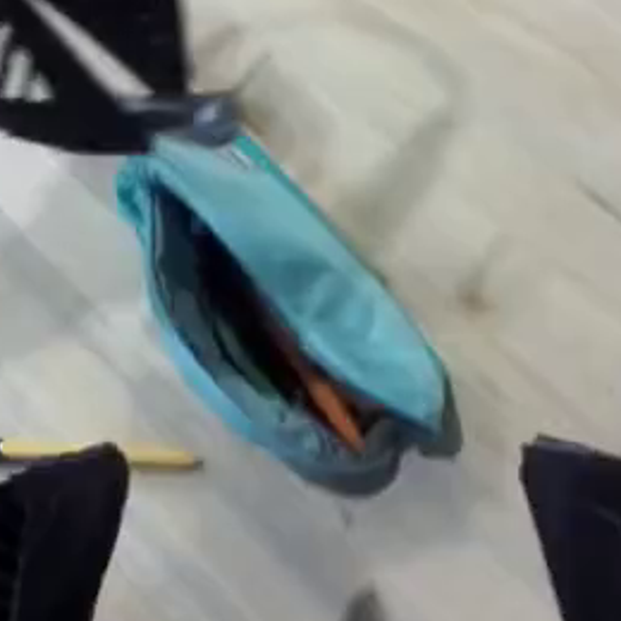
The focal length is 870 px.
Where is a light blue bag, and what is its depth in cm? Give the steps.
Position in the image: (220, 213)
Edges: (194, 390), (351, 254)
Size in pixels = √((351 − 194)² + (390 − 254)²) = 208 px
Physical size ≈ 9.7 cm
Depth = focal length × physical size ÷ size in pixels = 870 × 9.7 ÷ 208 = 40.6 cm
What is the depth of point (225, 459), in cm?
46.2
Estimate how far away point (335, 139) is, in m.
0.50
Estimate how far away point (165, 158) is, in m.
0.41
